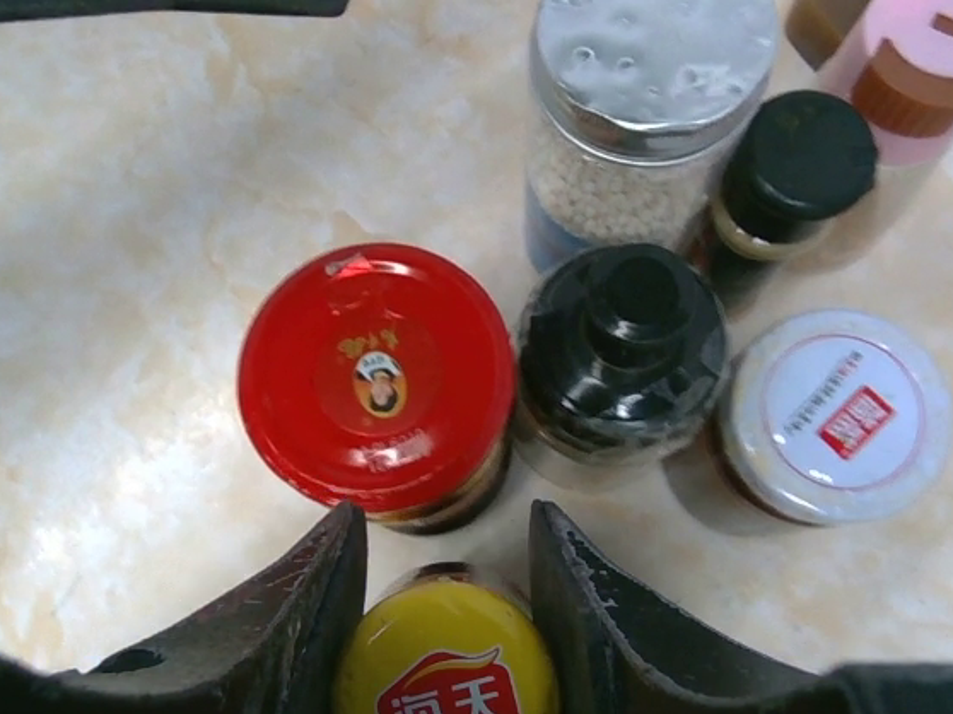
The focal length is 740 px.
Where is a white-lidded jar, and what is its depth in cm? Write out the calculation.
Location: (829, 439)
Edges: (797, 521), (878, 318)
Apparent size = √((878 − 797)² + (521 − 318)²) = 219 px
True size ≈ 6.3 cm
Distance = focal length × true size / apparent size = 740 × 6.3 / 219 = 21.3 cm
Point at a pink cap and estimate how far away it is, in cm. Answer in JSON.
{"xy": [924, 64], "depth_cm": 21.2}
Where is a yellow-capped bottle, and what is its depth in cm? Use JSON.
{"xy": [446, 696], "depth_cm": 9.9}
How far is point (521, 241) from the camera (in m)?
0.322
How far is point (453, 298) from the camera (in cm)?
17.4
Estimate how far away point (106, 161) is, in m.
0.340
